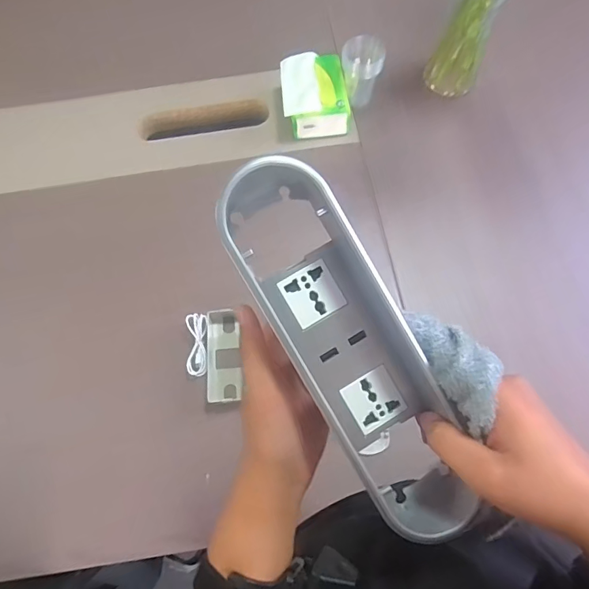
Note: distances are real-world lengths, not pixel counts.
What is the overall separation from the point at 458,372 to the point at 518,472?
0.203ft

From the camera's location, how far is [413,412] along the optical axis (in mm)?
309

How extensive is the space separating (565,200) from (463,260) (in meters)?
0.249

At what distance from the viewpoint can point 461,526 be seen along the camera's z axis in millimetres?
272

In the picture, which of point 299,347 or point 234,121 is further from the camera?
point 234,121

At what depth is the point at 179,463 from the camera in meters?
0.672

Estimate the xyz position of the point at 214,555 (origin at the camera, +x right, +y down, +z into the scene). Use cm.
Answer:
(-5.2, 17.0, 29.2)

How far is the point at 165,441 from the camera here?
0.676m

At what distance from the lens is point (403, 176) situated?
806mm

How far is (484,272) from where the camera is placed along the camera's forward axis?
2.341 feet

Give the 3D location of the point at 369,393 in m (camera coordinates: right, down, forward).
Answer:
(0.051, 0.067, 0.306)

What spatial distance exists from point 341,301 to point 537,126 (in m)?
0.771

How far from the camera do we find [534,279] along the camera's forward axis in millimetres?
722

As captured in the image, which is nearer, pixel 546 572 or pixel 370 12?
pixel 546 572

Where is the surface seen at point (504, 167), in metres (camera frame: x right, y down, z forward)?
(0.392, -0.237, 0.840)

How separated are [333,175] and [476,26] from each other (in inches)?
13.44

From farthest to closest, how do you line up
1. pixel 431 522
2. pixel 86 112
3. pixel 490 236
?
1. pixel 86 112
2. pixel 490 236
3. pixel 431 522

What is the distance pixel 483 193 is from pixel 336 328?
0.605 meters

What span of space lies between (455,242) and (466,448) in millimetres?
540

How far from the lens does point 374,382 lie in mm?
305

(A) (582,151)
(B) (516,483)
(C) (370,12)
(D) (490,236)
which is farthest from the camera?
(C) (370,12)

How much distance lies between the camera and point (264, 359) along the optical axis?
0.931 feet
